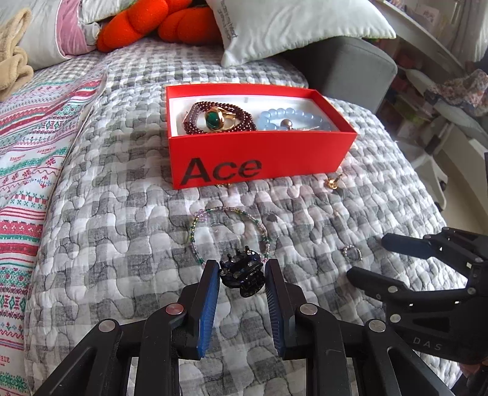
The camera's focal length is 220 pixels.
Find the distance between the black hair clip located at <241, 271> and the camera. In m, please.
Its depth is about 0.108m.
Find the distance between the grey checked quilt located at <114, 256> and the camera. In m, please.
Its depth is about 0.144m.
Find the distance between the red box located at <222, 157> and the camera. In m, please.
Its depth is about 0.178m.
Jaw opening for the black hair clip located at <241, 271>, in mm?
Around 23mm across.
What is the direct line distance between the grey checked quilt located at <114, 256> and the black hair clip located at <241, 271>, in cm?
Roughly 10.2cm in a straight line.
